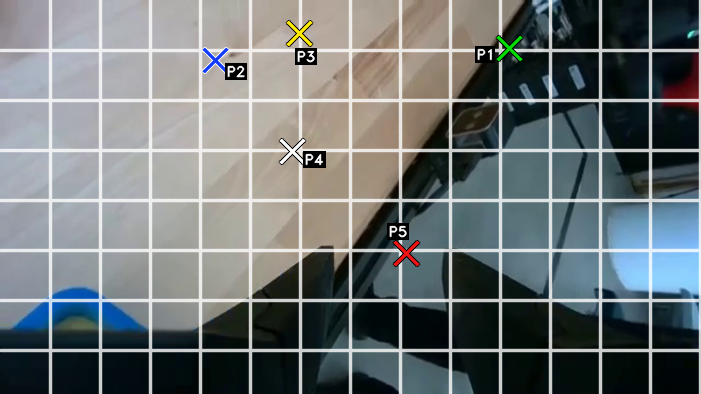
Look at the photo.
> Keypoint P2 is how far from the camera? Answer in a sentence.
That's 21.2 centimetres.
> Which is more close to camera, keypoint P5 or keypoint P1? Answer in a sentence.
Keypoint P1 is closer to the camera.
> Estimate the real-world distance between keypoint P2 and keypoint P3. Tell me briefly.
7.0 centimetres or so.
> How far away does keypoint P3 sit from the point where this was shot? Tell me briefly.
25.2 centimetres from the camera.
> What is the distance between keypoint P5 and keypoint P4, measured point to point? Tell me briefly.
About 123.4 centimetres apart.
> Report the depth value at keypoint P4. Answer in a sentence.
That's 23.8 centimetres.
